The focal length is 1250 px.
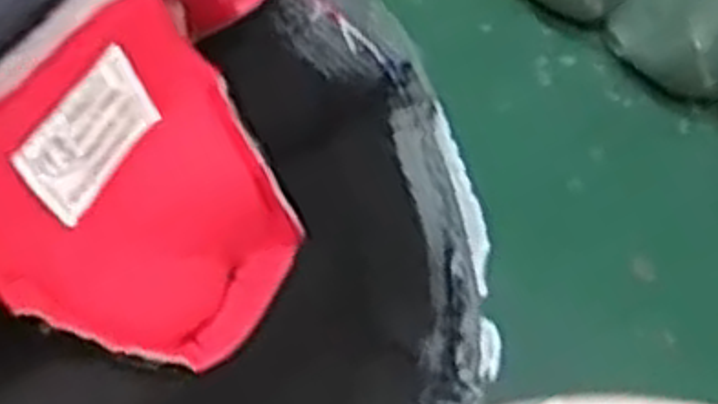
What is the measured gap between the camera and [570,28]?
2.503 ft

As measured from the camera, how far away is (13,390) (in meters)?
0.294

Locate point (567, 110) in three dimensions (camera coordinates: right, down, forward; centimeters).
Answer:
(12.2, -5.3, 72.3)

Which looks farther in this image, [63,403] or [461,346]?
[461,346]

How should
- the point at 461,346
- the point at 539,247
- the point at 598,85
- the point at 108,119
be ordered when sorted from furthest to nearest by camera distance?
the point at 598,85
the point at 539,247
the point at 461,346
the point at 108,119

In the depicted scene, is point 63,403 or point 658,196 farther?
point 658,196

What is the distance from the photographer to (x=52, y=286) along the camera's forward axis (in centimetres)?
28.5

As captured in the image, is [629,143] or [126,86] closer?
[126,86]

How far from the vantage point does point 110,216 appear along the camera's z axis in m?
0.296

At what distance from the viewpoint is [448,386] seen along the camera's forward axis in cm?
33.7

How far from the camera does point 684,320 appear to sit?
63.0 cm

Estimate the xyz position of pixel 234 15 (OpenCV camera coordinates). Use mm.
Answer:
(-30, -46, 307)

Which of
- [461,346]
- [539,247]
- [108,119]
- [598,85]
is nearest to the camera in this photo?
[108,119]

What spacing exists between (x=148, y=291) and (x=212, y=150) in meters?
0.038

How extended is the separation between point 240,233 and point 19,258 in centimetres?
6.1

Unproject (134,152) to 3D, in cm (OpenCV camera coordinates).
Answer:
(-5.3, -1.2, 29.9)

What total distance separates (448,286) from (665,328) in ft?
1.057

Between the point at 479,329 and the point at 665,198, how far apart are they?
0.374 m

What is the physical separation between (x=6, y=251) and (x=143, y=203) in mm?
37

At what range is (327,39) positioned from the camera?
12.26 inches

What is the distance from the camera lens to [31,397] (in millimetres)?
296

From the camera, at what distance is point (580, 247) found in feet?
2.157

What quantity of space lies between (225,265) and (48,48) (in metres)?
0.075
